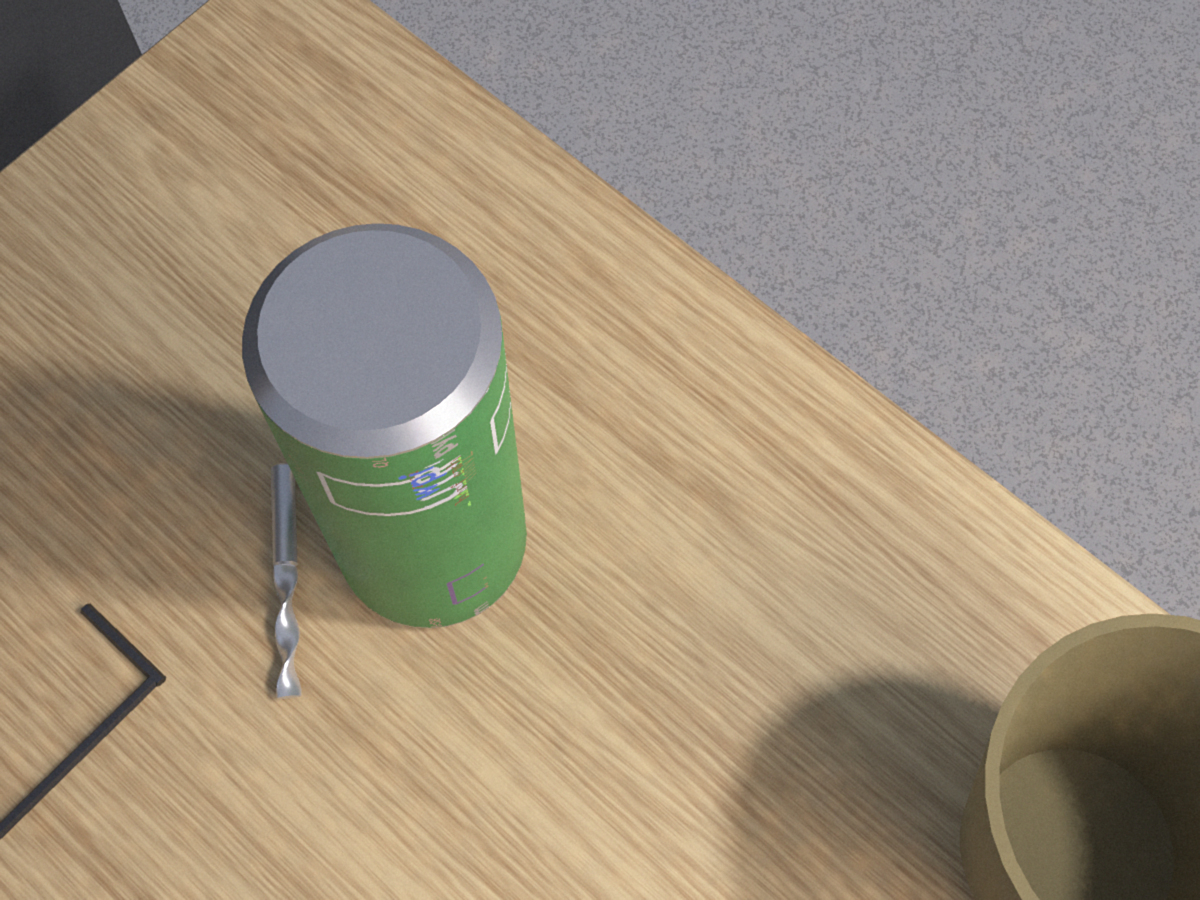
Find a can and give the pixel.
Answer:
[394,416]

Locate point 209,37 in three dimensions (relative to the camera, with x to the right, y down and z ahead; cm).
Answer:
(-12.7, -13.4, 49.8)

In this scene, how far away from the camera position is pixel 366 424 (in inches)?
11.85

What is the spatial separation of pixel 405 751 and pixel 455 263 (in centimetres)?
15.5

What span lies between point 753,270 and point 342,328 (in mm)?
1020

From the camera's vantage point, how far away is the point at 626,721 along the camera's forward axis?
1.359 feet

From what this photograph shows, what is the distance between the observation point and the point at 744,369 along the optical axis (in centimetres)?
45.4

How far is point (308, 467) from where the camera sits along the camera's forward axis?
319mm

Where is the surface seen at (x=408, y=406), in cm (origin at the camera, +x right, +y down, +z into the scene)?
(-3.8, -0.9, 30.3)

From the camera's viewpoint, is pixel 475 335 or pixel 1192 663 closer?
pixel 475 335

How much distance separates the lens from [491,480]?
348 mm

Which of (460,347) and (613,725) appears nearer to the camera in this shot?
(460,347)

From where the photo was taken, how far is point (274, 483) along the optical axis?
43.3 centimetres

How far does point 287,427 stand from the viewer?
304 millimetres

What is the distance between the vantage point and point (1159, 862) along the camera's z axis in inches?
15.62

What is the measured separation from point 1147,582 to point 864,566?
85.1 cm

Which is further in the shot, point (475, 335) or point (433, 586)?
point (433, 586)

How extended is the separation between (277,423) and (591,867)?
0.527ft
